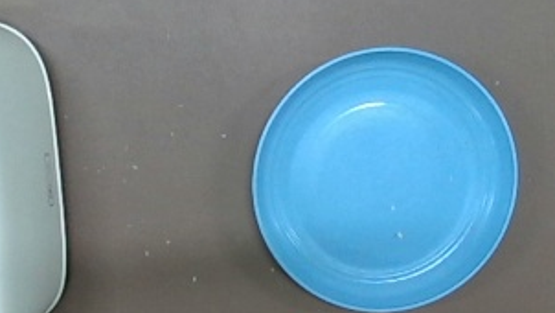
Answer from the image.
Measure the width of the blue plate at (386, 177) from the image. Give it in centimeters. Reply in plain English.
The span of the blue plate at (386, 177) from edge to edge is 19.7 centimeters.
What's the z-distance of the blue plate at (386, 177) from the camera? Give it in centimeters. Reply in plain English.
The estimated depth of the blue plate at (386, 177) from the camera is 54.7 centimeters.
